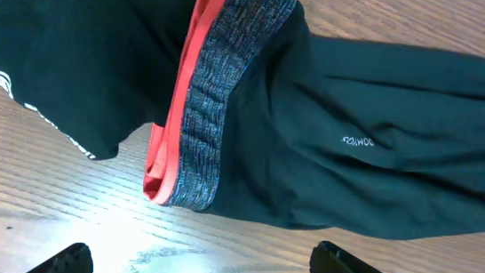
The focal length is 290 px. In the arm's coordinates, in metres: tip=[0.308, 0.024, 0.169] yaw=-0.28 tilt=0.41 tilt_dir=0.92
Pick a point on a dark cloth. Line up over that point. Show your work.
Dark cloth: at (353, 149)
Going straight down, the gripper lands at: (172, 176)
Error right in the image ≈ 0.180 m
Error up in the image ≈ 0.026 m
Image right, in the arm's axes = (cos(yaw), sin(yaw)) = (cos(-0.28), sin(-0.28)) = (0.961, -0.276)
Image up, in the arm's axes = (-sin(yaw), cos(yaw)) = (0.276, 0.961)
Move = error right × image right + error up × image up = 0.180 × (0.961, -0.276) + 0.026 × (0.276, 0.961) = (0.180, -0.025) m
Target = tip + move = (0.308, 0.024) + (0.180, -0.025) = (0.488, -0.001) m
Distance to move = √(0.180² + (-0.025)²) = 0.182 m
Lined up to begin with (within 0.02 m)? 0.182 ≥ 0.02, so no
